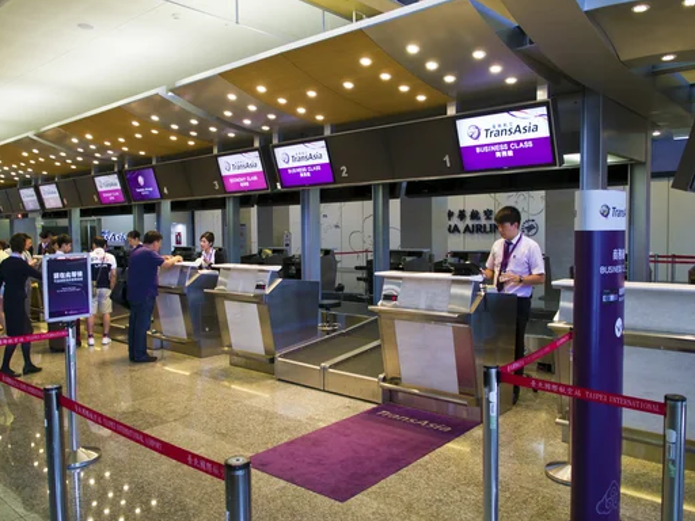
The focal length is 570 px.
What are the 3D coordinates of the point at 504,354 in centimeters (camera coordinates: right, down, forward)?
(140, 84, 514)

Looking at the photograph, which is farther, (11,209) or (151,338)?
(11,209)

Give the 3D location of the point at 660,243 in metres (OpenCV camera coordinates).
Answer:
(7.77, -0.42, 14.37)

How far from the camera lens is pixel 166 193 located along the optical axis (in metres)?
10.4

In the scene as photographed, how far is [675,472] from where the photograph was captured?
222 cm

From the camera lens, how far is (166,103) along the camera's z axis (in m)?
7.51

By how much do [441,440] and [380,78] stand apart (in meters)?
3.53

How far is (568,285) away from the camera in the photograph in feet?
13.5

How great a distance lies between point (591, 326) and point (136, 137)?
8494 mm

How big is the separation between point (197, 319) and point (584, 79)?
5338 millimetres

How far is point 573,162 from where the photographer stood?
753 cm

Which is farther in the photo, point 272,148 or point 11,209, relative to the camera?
point 11,209

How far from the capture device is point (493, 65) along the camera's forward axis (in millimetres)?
5201

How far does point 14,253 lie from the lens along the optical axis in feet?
22.1

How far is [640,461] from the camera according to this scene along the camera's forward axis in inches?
157

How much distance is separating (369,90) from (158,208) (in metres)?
6.74

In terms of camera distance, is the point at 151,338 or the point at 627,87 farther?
the point at 151,338

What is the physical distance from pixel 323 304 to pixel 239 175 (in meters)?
2.49

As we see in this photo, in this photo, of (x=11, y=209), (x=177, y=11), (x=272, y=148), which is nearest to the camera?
(x=177, y=11)

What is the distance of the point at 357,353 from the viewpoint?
6.49 m

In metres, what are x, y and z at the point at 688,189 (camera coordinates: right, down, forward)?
(2.96, -0.62, 5.02)

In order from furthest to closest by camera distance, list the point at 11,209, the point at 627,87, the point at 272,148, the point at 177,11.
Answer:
1. the point at 11,209
2. the point at 272,148
3. the point at 177,11
4. the point at 627,87

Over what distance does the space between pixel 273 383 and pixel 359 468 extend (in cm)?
248
